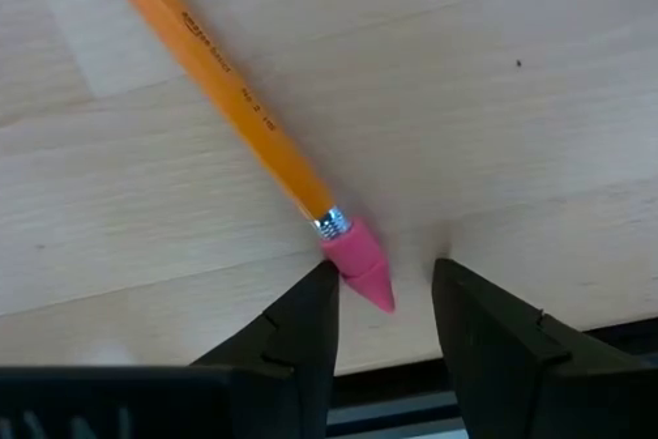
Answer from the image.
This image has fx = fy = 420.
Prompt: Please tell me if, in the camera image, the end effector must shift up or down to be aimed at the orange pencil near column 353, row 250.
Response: Up.

